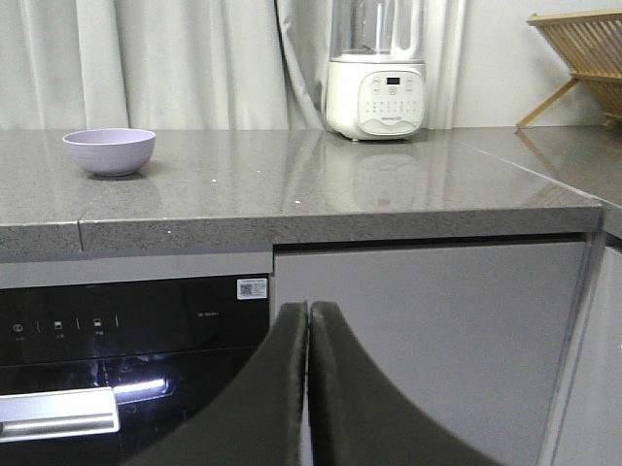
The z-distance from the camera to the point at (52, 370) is 66.3 cm.
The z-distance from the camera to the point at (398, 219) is 63.1 cm.
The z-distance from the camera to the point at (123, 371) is 68.5 cm.
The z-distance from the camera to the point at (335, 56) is 115.7 cm.
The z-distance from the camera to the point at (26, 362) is 65.2 cm.
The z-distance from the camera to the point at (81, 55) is 105.2 cm.
